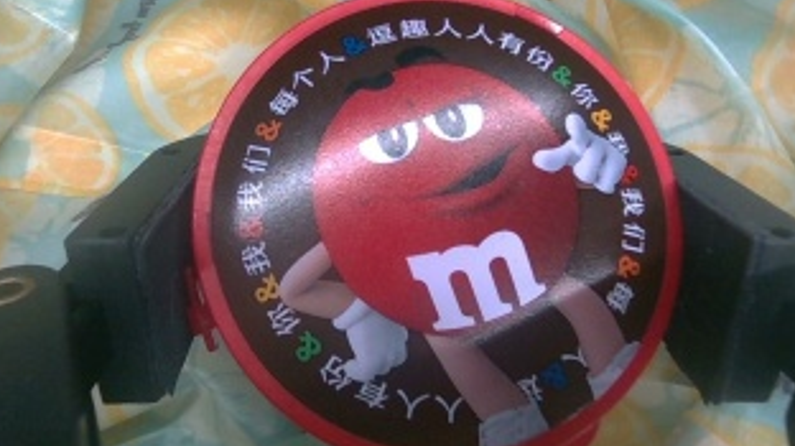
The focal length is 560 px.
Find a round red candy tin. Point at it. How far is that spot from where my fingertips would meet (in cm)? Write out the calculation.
Where the fingertips would meet: at (426, 196), depth ≈ 11.2 cm
Round red candy tin: at (434, 230), depth ≈ 7.7 cm
Ahead = object depth − fingertip depth = 7.7 − 11.2 = -3.5 cm
Right of the fingertips ≈ -0.2 cm
Down from the fingertips ≈ 0.4 cm
Straight-line distance = √(ahead² + right² + down²) = √((-3.5)² + (-0.2)² + 0.4²) = 3.5 cm
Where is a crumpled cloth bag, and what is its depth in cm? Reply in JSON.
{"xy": [93, 47], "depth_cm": 13.8}
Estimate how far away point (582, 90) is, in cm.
8.6
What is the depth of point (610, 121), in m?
0.085
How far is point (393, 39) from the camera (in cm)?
8.5
